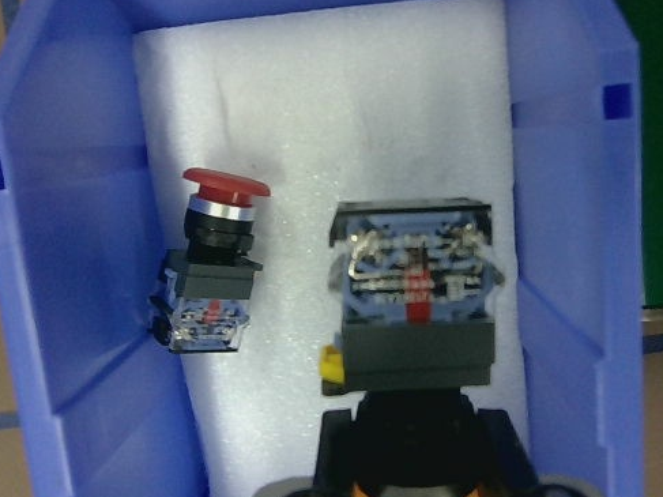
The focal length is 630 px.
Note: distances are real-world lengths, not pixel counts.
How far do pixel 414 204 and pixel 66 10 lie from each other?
0.563ft

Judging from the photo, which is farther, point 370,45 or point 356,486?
point 370,45

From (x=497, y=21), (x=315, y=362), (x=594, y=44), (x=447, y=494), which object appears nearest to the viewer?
(x=447, y=494)

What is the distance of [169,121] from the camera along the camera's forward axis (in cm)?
29.4

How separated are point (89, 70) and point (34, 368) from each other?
11.6 centimetres

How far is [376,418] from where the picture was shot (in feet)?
0.452

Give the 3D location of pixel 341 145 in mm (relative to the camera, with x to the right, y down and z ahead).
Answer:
(4, -48, 289)

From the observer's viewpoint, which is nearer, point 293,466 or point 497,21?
point 497,21

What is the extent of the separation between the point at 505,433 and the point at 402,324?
4.0 cm

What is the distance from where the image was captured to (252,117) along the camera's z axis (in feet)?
0.952

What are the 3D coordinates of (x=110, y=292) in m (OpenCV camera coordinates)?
(-0.087, 0.017, 0.256)

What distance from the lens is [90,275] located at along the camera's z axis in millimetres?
241

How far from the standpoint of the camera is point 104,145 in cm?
26.0

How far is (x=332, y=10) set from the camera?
281 millimetres

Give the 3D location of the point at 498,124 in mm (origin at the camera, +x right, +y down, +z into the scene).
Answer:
(76, -56, 282)

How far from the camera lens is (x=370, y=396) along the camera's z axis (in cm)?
14.1

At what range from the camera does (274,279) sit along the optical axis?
0.301 meters

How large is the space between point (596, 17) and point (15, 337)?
0.205 m

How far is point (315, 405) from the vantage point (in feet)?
1.020

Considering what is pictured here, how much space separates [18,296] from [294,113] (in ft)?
0.460

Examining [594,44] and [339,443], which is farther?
[594,44]

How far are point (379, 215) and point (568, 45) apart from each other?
4.45 inches

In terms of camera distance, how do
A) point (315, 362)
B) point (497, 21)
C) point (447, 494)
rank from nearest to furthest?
point (447, 494), point (497, 21), point (315, 362)
